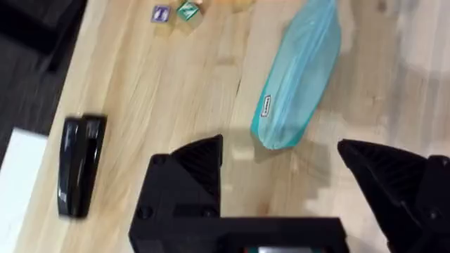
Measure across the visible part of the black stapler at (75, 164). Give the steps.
Physical size ≈ 5.8 cm
Edges: (60, 162), (97, 168)
Size in pixels = √((97 - 60)² + (168 - 162)²) = 37 px
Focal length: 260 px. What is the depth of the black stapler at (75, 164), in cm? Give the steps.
Distance from the camera = focal length · physical size / size in pixels = 260 · 5.8 / 37 = 40.8 cm
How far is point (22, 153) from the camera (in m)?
0.740
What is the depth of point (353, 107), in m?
0.399
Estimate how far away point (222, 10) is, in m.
0.447
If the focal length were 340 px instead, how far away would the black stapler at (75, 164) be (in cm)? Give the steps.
Distance from the camera = focal length · physical size / size in pixels = 340 · 5.8 / 37 = 53.3 cm
